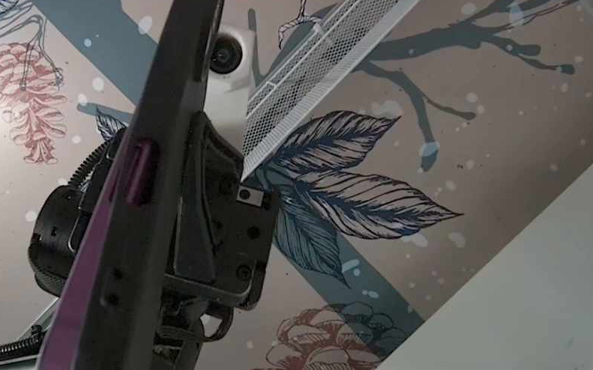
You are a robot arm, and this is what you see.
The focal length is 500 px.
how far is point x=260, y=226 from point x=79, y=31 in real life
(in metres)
About 0.541 metres.
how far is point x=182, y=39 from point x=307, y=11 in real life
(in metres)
About 0.605 metres.
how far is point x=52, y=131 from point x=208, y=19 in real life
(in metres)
About 0.624 metres.
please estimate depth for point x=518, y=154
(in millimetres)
About 787 millimetres.
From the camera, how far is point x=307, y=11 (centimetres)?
About 71.3 centimetres.
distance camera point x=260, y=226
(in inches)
About 10.5 inches.
